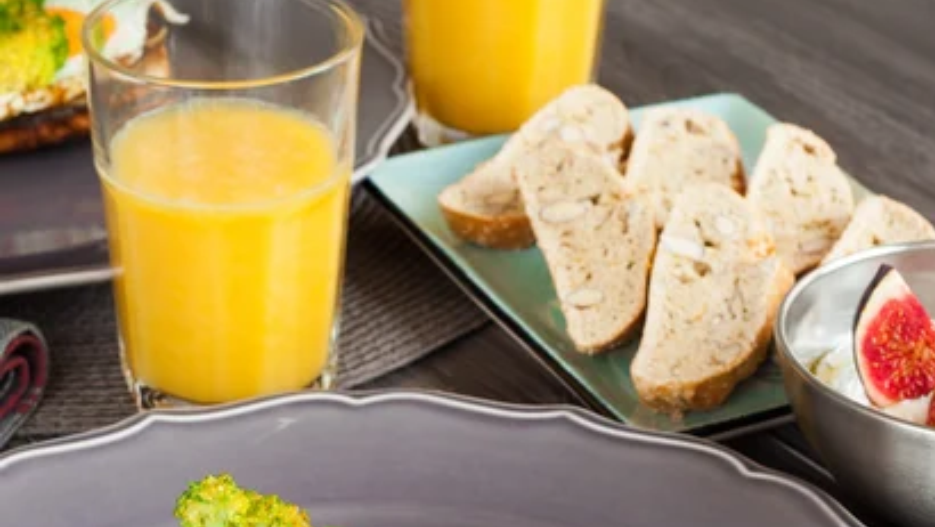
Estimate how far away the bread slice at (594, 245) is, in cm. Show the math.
Edge pixels: (554, 136), (624, 341)
Physical size ~ 7.0 cm
Size in pixels = sqrt((624 - 554)**2 + (341 - 136)**2) = 217 px
Focal length ~ 3070 px
Distance = focal length * physical size / size in pixels = 3070 * 7.0 / 217 = 99.0 cm
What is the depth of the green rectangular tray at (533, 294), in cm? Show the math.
Edge pixels: (371, 171), (753, 168)
Physical size ~ 12.5 cm
Size in pixels = sqrt((753 - 371)**2 + (171 - 168)**2) = 382 px
Distance = focal length * physical size / size in pixels = 3070 * 12.5 / 382 = 100.5 cm
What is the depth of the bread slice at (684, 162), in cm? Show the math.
Edge pixels: (627, 182), (735, 136)
Physical size ~ 4.0 cm
Size in pixels = sqrt((735 - 627)**2 + (182 - 136)**2) = 117 px
Distance = focal length * physical size / size in pixels = 3070 * 4.0 / 117 = 105.0 cm
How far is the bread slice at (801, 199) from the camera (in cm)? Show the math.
Edge pixels: (767, 128), (833, 246)
Physical size ~ 4.6 cm
Size in pixels = sqrt((833 - 767)**2 + (246 - 128)**2) = 135 px
Distance = focal length * physical size / size in pixels = 3070 * 4.6 / 135 = 104.6 cm
